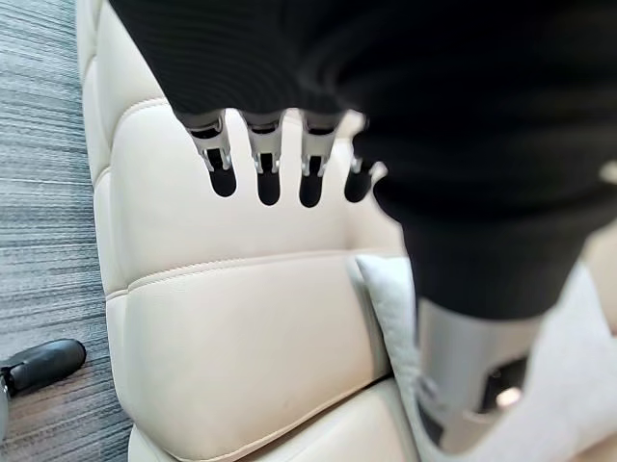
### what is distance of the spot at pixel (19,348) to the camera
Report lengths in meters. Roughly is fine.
It's 0.50 m away.

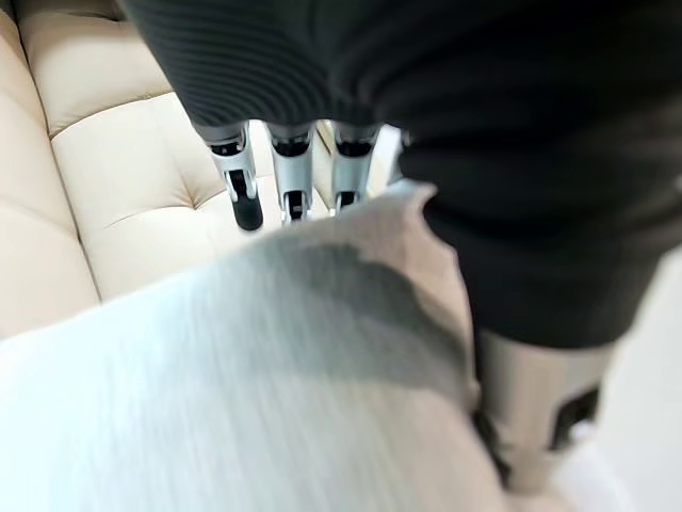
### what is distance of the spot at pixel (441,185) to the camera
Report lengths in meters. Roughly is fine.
It's 0.06 m away.

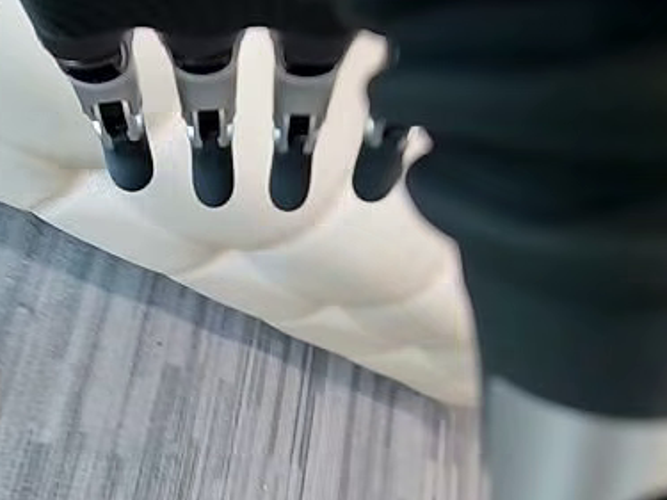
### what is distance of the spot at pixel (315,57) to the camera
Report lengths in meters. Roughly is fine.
It's 0.12 m away.

